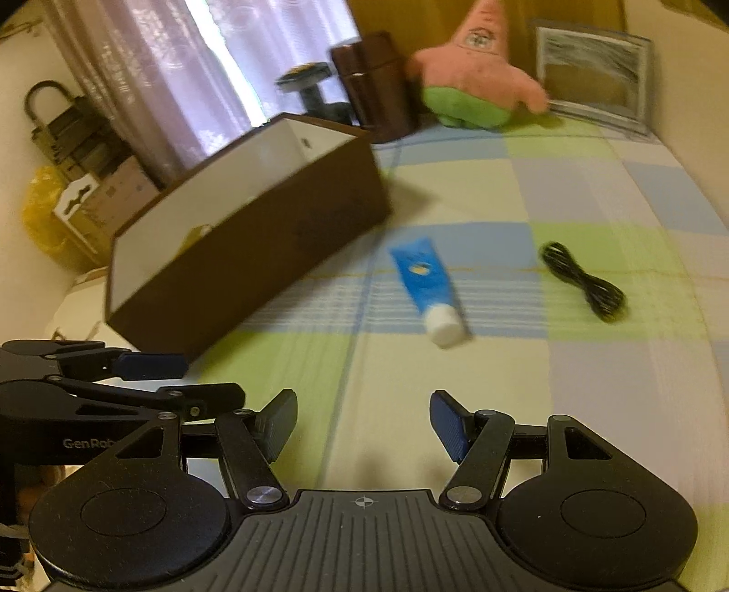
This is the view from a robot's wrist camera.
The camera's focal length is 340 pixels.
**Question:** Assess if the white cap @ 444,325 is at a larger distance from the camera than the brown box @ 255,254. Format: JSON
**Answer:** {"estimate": false}

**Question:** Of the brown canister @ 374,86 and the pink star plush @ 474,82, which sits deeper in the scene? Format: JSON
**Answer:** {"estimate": "brown canister"}

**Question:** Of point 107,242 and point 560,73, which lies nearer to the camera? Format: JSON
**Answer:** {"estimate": "point 560,73"}

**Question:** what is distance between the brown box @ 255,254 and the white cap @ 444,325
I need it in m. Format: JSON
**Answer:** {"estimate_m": 0.201}

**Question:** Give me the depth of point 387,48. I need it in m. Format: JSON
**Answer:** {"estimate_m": 0.411}

